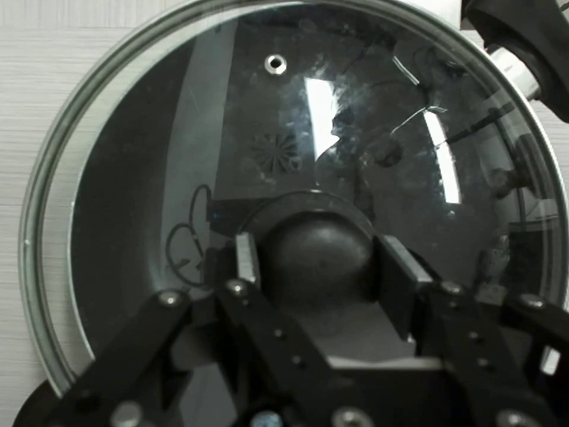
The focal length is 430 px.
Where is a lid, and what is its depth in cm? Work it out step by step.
Position in the image: (257, 101)
Endpoints: (23, 215), (538, 124)
Span in pixels = √((538 − 23)² + (215 − 124)²) = 523 px
Real span ≈ 24.4 cm
Depth = focal length × real span / span in pixels = 430 × 24.4 / 523 = 20.1 cm
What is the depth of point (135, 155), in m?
0.208
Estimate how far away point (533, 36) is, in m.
0.212
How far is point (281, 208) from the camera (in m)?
0.170
